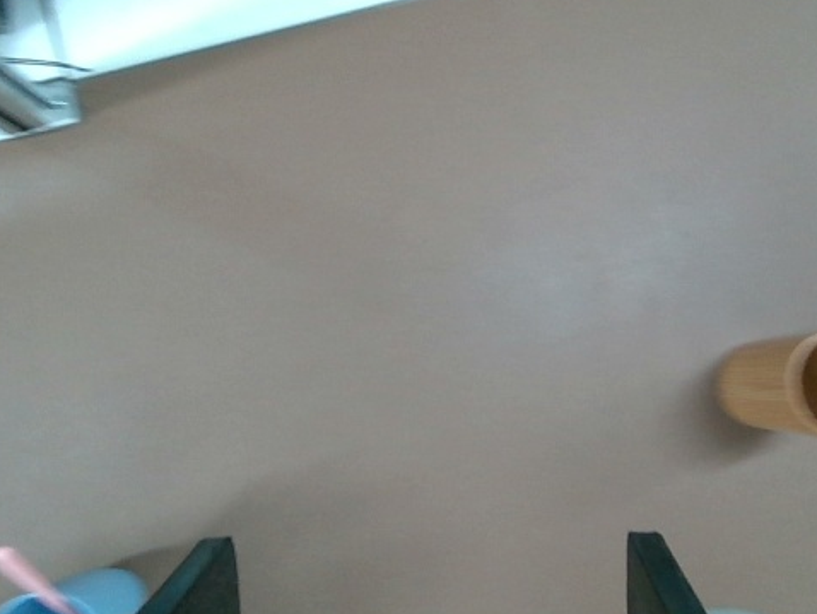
[request] If I want the fingers aimed exactly at the stick @ (29, 578), how do I shift them without going forward (centimetres)?
[reply] left: 29.9 centimeters; down: 16.4 centimeters
[request] What is the depth gap between the gripper fingertips and the stick @ (29, 578), along the approach direction only (centimetres)?
[reply] 27.9 centimeters
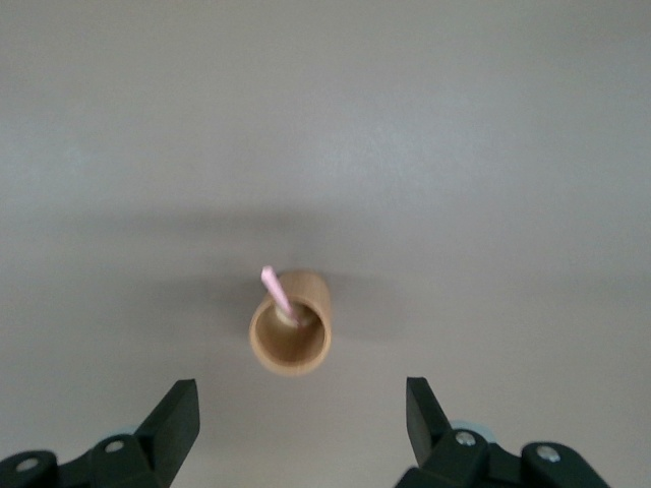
[request] What is the depth gap between the gripper fingertips and the chopstick @ (277, 293), along the approach direction only (centimetres)?
[reply] 21.6 centimeters
